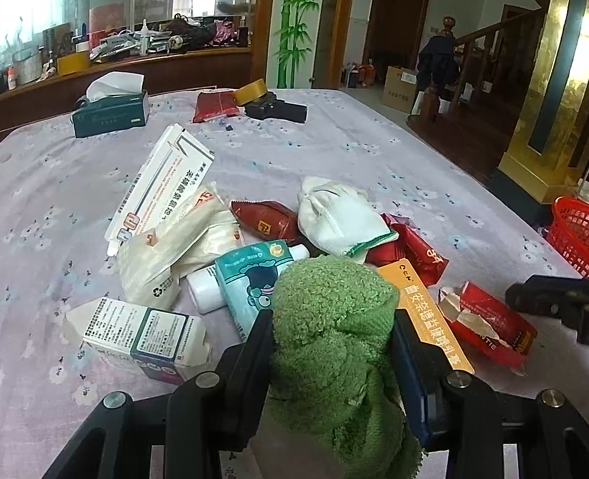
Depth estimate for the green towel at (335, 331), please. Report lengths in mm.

102 mm

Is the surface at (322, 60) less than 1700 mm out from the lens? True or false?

true

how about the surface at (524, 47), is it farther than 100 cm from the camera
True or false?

true

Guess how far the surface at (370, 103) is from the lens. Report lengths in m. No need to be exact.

3.45 m

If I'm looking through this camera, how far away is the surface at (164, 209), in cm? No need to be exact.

25 cm

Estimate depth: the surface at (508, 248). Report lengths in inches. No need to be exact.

12 in

